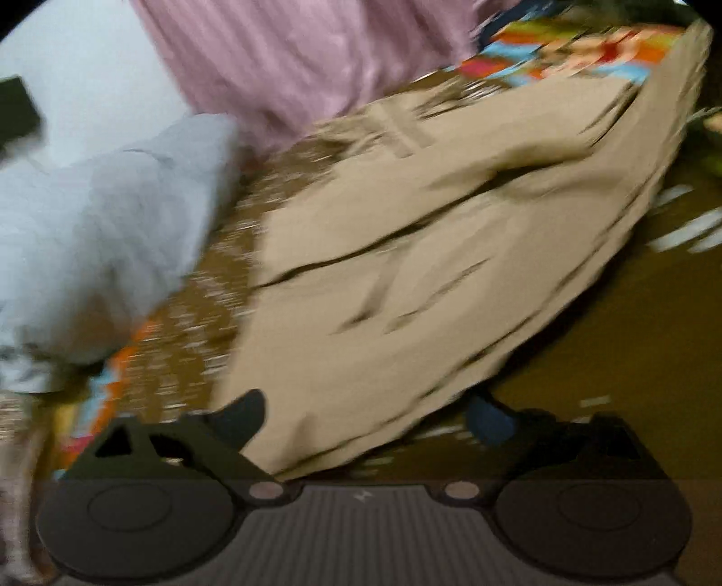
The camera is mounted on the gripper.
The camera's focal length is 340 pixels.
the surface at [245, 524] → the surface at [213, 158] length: 879mm.
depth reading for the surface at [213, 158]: 723mm.
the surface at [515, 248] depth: 201mm.
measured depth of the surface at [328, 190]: 502mm.
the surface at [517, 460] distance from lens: 70mm.
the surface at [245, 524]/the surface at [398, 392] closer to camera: The surface at [245, 524].
